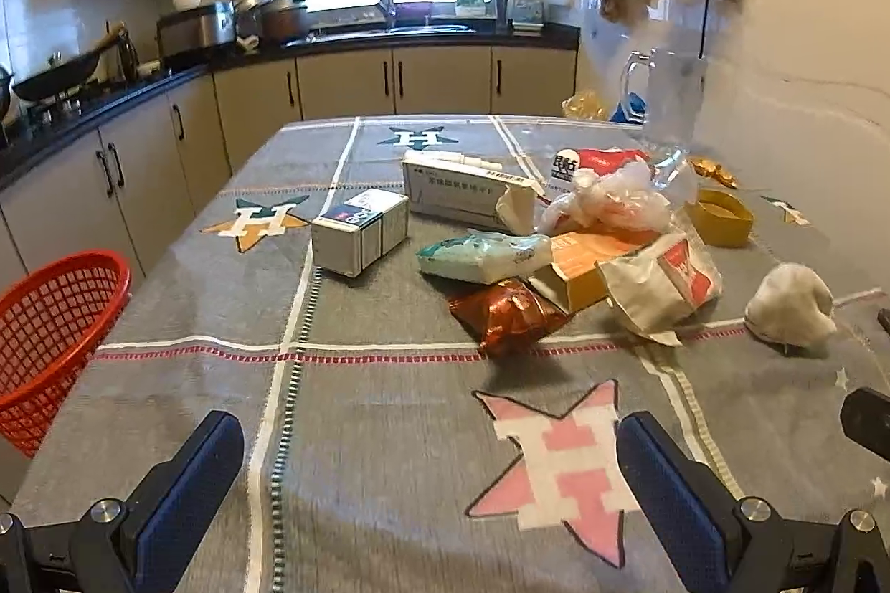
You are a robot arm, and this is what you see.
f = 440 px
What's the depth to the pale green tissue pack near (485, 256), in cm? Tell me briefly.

Roughly 24.2 centimeters from the viewpoint.

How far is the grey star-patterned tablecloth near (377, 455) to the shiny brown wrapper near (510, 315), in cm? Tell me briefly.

About 9.2 centimeters apart.

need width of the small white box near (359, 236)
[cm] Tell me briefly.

Close to 4.8 centimeters.

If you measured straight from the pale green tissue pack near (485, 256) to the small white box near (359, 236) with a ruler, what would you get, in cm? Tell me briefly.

Best guess: 8.6 centimeters.

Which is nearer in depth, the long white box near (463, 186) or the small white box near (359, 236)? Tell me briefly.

The small white box, I think.

